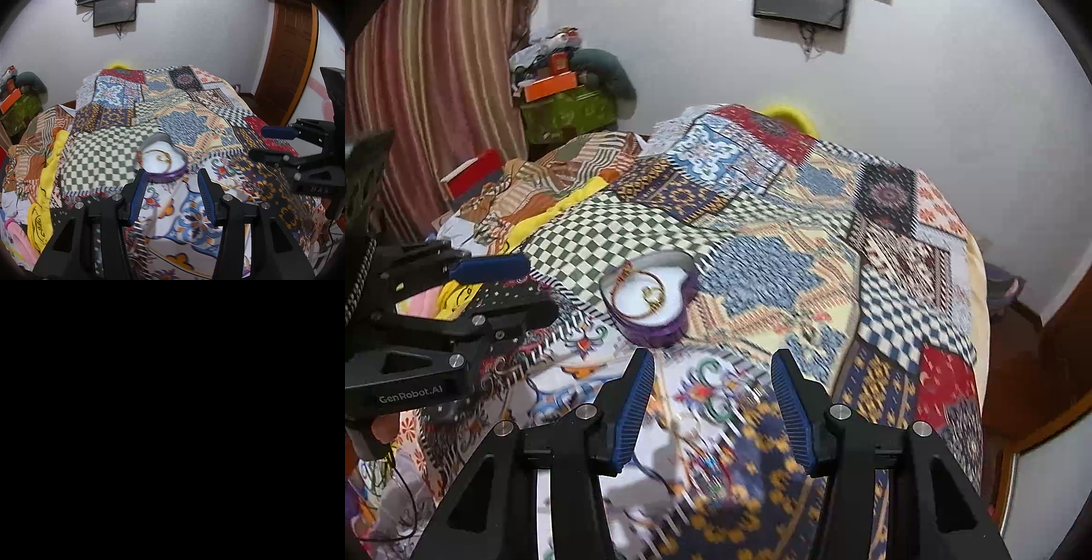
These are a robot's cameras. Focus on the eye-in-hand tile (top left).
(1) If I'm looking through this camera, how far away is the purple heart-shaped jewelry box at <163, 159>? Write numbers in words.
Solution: twenty-five centimetres
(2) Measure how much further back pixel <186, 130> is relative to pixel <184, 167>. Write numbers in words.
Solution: ten centimetres
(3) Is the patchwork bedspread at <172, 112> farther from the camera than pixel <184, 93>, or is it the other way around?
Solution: pixel <184, 93>
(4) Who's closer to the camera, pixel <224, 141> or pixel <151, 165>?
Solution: pixel <151, 165>
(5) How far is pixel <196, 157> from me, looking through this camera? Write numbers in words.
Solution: twenty-seven centimetres
